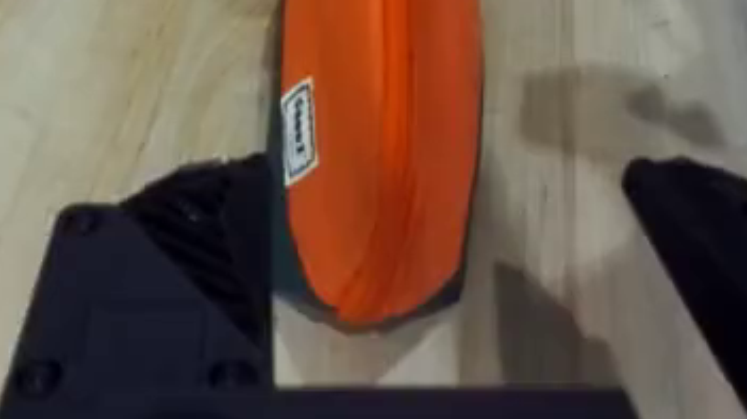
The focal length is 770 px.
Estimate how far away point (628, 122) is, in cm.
34.7
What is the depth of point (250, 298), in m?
0.114
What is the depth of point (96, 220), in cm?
12.5
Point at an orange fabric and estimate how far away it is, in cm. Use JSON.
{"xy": [382, 1], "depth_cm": 25.4}
